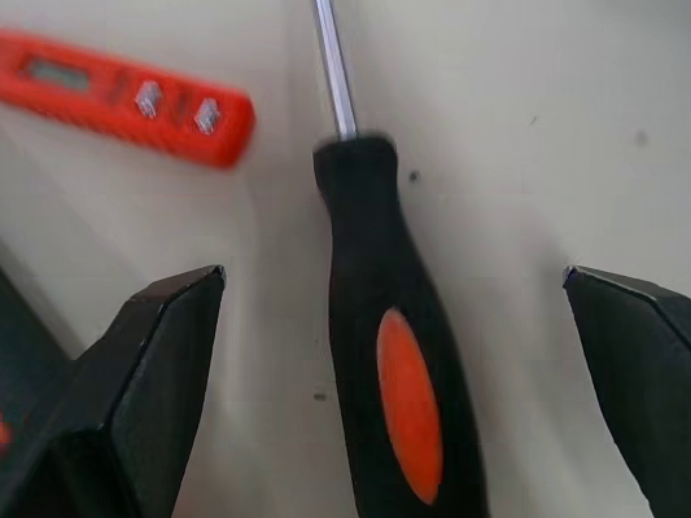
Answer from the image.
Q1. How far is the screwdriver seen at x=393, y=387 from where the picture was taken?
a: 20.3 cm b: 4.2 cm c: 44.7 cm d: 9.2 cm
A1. d

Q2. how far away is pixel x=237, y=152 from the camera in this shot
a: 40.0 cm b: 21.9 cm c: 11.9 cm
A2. c

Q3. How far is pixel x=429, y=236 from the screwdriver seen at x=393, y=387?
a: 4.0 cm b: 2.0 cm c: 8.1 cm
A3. a

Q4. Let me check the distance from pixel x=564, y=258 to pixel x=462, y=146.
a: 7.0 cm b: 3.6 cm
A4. b

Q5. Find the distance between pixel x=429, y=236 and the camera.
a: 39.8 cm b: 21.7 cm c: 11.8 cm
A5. c

